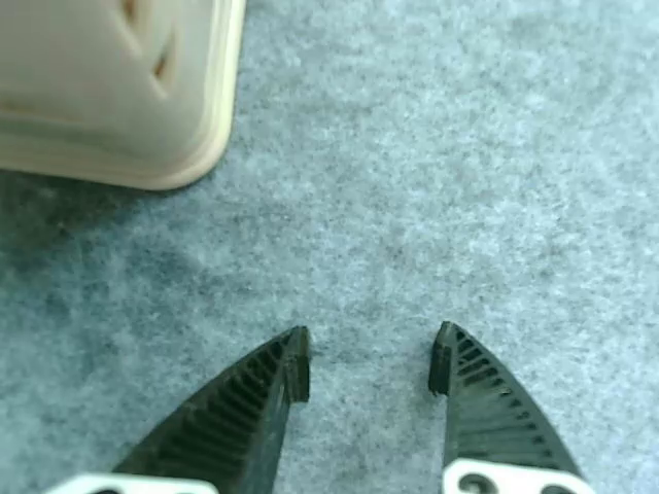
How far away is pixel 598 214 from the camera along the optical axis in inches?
5.76

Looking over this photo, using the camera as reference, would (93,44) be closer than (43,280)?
Yes

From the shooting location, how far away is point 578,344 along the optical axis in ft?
0.471

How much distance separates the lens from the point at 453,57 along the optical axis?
0.146 m

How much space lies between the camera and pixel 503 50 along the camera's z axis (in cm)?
14.7

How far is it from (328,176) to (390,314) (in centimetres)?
4.6

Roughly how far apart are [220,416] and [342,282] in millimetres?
60

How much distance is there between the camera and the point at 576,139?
147 millimetres

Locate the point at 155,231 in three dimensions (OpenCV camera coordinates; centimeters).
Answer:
(-5.7, -0.5, 14.0)

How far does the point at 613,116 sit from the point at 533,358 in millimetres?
80

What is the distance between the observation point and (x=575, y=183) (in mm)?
146

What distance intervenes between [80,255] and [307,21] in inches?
3.88

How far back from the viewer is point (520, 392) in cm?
10.3

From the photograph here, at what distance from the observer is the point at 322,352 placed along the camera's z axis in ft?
0.458

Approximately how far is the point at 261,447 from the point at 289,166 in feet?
0.274

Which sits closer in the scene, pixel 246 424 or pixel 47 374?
pixel 246 424

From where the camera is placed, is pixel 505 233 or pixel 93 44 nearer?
pixel 93 44

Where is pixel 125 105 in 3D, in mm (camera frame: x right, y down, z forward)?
(-47, -30, 100)

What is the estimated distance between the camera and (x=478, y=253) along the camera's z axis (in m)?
0.143

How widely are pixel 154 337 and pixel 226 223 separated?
0.039 metres

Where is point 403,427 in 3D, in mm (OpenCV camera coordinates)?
(17, 54, 140)
